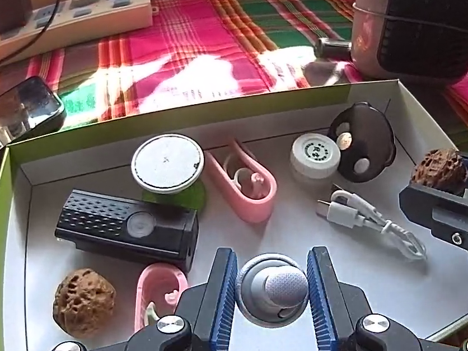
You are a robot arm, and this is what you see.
For the dark round case, is its width over 0.8 in? Return a boolean.
=> true
Could you estimate how far the dark round case is from the camera? Reply in plain English.
=> The dark round case appears at a camera distance of 7.4 in.
Of the black box-shaped gadget and the white round cap, which sits deeper in the scene? Reply in plain English.
=> Between the black box-shaped gadget and the white round cap, the more distant from the lens is the white round cap.
Please report the distance between the lens and the white tray. Reply in plain English.
=> The white tray sits 5.3 in from the camera.
